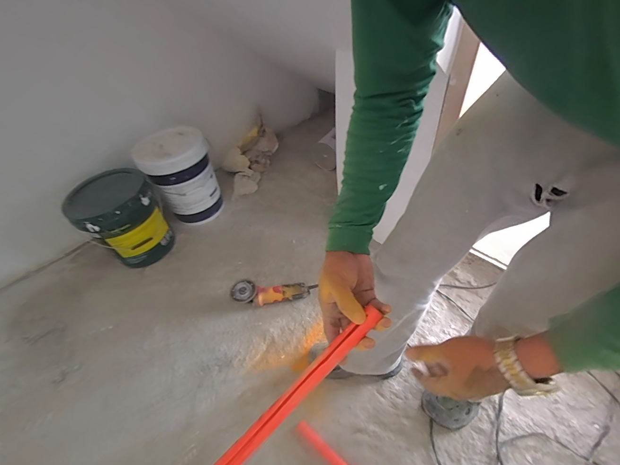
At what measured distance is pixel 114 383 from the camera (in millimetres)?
957

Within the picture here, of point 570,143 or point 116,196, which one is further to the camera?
point 116,196

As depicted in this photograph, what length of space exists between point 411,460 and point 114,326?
42.74 inches

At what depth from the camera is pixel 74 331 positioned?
3.632 ft

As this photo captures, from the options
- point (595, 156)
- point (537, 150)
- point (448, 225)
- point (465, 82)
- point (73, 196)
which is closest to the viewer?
point (595, 156)

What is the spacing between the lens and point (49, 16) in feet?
1.285

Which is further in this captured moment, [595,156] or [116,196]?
[116,196]

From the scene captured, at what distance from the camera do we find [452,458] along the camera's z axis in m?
0.743

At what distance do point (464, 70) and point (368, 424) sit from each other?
0.928 meters

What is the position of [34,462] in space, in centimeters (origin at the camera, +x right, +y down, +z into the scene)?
(-76.5, 64.0, 80.8)

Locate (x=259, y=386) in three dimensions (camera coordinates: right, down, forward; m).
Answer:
(-0.156, 0.478, 0.906)

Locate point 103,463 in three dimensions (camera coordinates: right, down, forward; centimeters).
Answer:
(-56.6, 63.3, 79.7)

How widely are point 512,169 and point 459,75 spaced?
35.4 cm

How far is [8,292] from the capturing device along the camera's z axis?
1.247 m

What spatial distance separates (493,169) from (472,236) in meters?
0.117

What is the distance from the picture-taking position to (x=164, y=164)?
3.811 feet

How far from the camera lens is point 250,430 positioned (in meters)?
0.386

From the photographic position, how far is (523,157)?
42.3 centimetres

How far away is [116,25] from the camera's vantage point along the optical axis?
0.509 metres

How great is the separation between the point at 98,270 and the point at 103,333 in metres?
0.315

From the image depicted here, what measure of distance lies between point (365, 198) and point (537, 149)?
9.82 inches

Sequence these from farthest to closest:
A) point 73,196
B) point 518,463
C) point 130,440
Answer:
point 73,196, point 130,440, point 518,463

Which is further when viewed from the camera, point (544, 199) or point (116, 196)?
point (116, 196)
